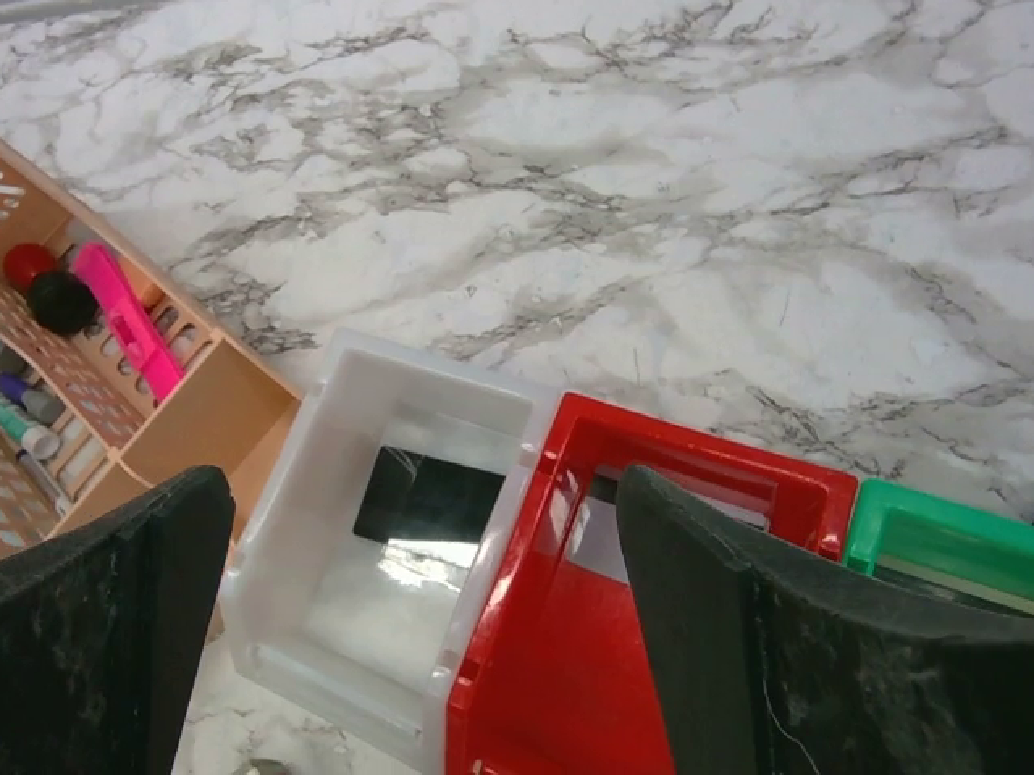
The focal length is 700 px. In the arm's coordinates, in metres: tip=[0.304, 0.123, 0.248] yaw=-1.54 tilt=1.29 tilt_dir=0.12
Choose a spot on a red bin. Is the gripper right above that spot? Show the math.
Red bin: pixel (553, 709)
Where the gripper would land: (564, 600)
Offset right in the picture ≈ -0.009 m
Offset up in the picture ≈ -0.051 m
Picture right, in the arm's axes = (cos(yaw), sin(yaw)) = (cos(-1.54), sin(-1.54)) = (0.031, -1.000)
Picture up, in the arm's axes = (-sin(yaw), cos(yaw)) = (1.000, 0.031)
Move = offset right × picture right + offset up × picture up = -0.009 × (0.031, -1.000) + (-0.051) × (1.000, 0.031) = (-0.051, 0.007) m
New position = tip + move = (0.304, 0.123) + (-0.051, 0.007) = (0.253, 0.130) m
Distance to move = √((-0.051)² + 0.007²) = 0.051 m
Lined up (within 0.02 m)? 0.051 ≥ 0.02, so no
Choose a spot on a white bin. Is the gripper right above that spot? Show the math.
White bin: pixel (348, 606)
Where the gripper would land: (564, 600)
Offset right in the picture ≈ -0.118 m
Offset up in the picture ≈ 0.001 m
Picture right, in the arm's axes = (cos(yaw), sin(yaw)) = (cos(-1.54), sin(-1.54)) = (0.031, -1.000)
Picture up, in the arm's axes = (-sin(yaw), cos(yaw)) = (1.000, 0.031)
Move = offset right × picture right + offset up × picture up = -0.118 × (0.031, -1.000) + 0.001 × (1.000, 0.031) = (-0.003, 0.118) m
New position = tip + move = (0.304, 0.123) + (-0.003, 0.118) = (0.301, 0.241) m
Distance to move = √((-0.003)² + 0.118²) = 0.118 m
Lined up (within 0.02 m)? 0.118 ≥ 0.02, so no
